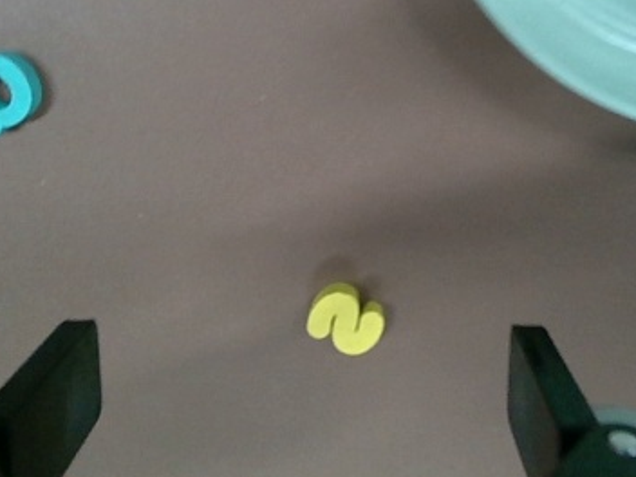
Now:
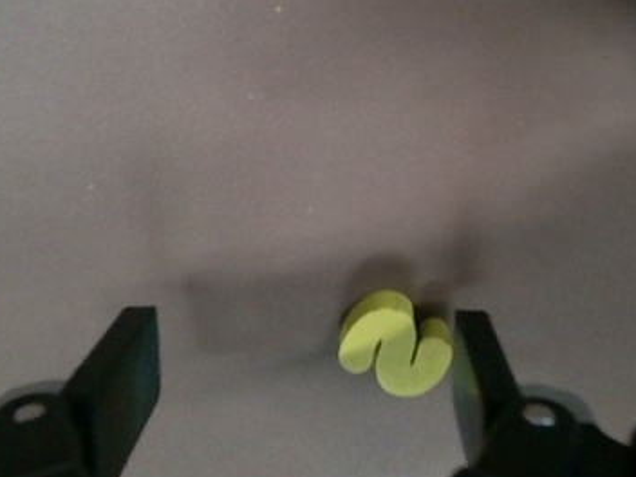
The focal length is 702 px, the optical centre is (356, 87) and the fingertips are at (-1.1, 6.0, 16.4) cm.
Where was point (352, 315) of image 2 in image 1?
[316, 299]
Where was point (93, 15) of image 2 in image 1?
[141, 103]
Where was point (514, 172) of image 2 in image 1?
[418, 199]
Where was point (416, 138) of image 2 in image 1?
[352, 178]
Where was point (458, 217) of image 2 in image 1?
[383, 231]
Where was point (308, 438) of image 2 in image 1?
[287, 388]
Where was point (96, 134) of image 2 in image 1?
[144, 180]
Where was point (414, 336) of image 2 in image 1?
[358, 312]
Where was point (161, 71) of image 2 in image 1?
[186, 138]
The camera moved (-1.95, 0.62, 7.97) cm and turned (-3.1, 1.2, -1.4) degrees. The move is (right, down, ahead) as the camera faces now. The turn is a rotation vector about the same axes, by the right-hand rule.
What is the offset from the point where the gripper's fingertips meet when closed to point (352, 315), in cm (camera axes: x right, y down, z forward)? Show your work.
Match in image 1: (316, 299)
Lens distortion: small
Corrected for the turn = (316, 299) rotated by (3.1, -1.2, 1.4) degrees = (297, 257)
Disparity in y = 257 − 315 = -58 px
Pixels from centre = 257 − 87 = 170 px
Depth = (focal length × move down − pixels from centre × move ahead) / disparity = (702 × 0.62 − 170 × 7.97) / (-58) = (435.24 − 1354.9) / (-58) = -919.66 / (-58) = 15.9 cm
Right of the camera = (x − centre x) × depth / focal length = (352 − 356) × 15.9 / 702 = -0.1 cm
Down from the camera = (y − centre y) × depth / focal length = (315 − 87) × 15.9 / 702 = 5.2 cm
Offset = (right, down, depth) − fingertips = (-0.1, 5.2, 15.9) − (-1.1, 6.0, 16.4) = (1.0, -0.8, -0.5) cm
If I closed now, would that point be between the fingertips? yes
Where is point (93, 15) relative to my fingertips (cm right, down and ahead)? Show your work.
Match in image 1: (141, 103)
Lens distortion: small
Corrected for the turn = (141, 103) rotated by (3.1, -1.2, 1.4) degrees = (125, 60)
Disparity in y = 60 − 15 = 45 px
Pixels from centre = 60 − 87 = -27 px
Depth = (focal length × move down − pixels from centre × move ahead) / disparity = (702 × 0.62 − (-27) × 7.97) / 45 = (435.24 − (-215.19)) / 45 = 650.43 / 45 = 14.5 cm
Right of the camera = (x − centre x) × depth / focal length = (93 − 356) × 14.5 / 702 = -5.4 cm
Down from the camera = (y − centre y) × depth / focal length = (15 − 87) × 14.5 / 702 = -1.5 cm
Offset = (right, down, depth) − fingertips = (-5.4, -1.5, 14.5) − (-1.1, 6.0, 16.4) = (-4.3, -7.5, -1.9) cm
If I closed now, would that point be between the fingertips? no
